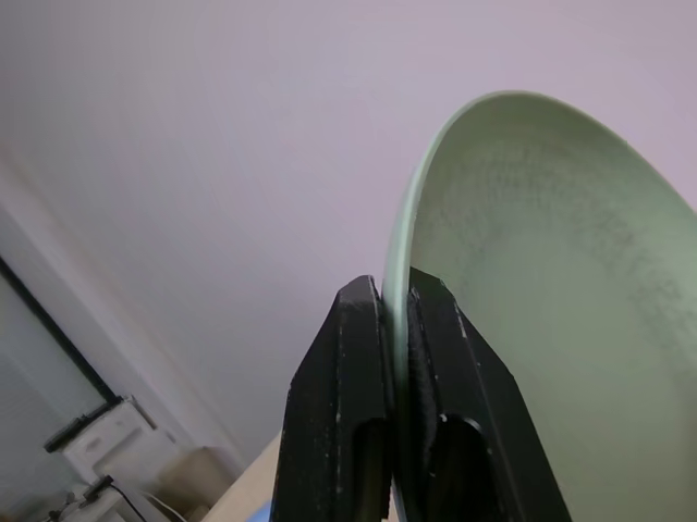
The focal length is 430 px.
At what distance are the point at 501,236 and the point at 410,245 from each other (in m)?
0.08

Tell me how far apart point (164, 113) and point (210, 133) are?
0.399 feet

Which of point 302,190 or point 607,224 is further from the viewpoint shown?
point 302,190

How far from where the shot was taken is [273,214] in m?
0.90

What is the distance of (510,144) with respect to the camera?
0.15 m

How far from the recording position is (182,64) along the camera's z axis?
0.83 m

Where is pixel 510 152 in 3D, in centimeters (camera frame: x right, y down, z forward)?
(5.8, -3.8, 15.0)

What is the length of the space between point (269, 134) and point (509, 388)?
81.5 centimetres

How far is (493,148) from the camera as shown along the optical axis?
0.471 feet

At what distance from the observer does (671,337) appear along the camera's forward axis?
0.18 m

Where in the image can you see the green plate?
(545,327)

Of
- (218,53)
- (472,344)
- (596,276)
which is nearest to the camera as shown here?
(472,344)

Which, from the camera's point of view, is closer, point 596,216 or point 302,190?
point 596,216

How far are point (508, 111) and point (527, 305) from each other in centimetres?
6.6

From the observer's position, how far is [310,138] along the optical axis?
2.579 ft

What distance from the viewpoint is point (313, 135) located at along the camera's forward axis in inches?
30.79

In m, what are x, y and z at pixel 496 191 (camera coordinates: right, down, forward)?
(0.052, -0.024, 0.147)

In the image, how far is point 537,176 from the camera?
0.528 feet
